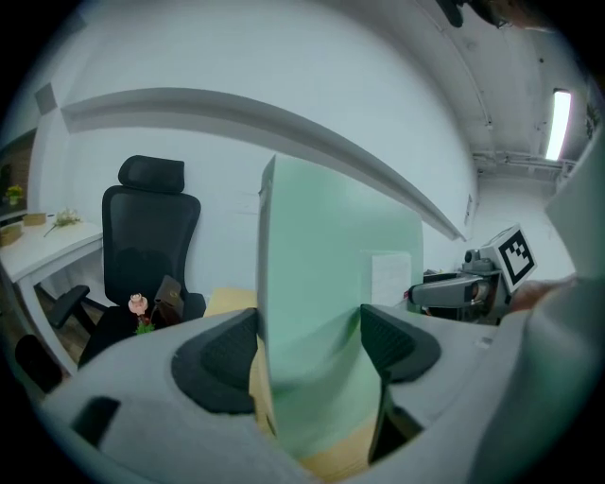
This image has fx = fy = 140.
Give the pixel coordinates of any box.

[332, 265]

